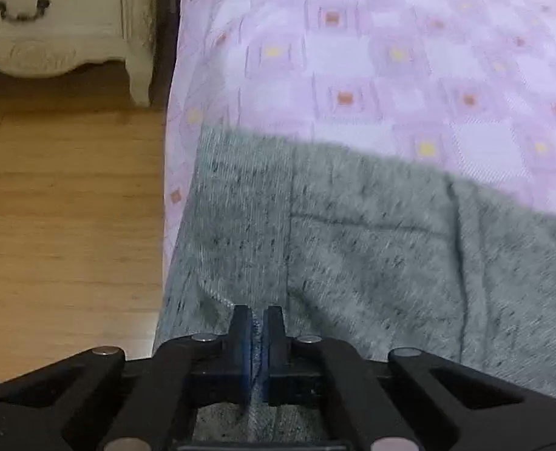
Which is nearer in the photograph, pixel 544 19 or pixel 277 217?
pixel 277 217

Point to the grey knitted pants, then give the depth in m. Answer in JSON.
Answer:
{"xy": [411, 259], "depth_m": 0.157}

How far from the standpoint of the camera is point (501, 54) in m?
0.303

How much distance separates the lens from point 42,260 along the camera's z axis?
72.1cm

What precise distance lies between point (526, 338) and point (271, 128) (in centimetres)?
16.5

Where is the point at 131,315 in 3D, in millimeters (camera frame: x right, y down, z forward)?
(-239, 149, 707)

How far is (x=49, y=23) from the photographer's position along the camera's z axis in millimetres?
710

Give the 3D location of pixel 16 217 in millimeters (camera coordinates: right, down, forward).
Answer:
(-491, -11, 750)

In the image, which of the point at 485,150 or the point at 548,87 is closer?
the point at 485,150

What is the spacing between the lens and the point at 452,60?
284 mm

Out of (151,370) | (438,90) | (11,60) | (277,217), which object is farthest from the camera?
(11,60)

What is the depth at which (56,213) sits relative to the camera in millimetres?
771

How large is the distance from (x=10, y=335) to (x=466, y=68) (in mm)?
740

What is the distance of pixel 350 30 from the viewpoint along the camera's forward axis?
0.288 m

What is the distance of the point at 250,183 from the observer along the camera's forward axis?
15.9cm

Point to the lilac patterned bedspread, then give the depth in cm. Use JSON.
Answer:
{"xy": [380, 16], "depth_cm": 30.0}

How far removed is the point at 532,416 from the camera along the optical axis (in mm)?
62

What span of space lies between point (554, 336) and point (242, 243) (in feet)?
0.409

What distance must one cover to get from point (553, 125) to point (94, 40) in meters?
0.789
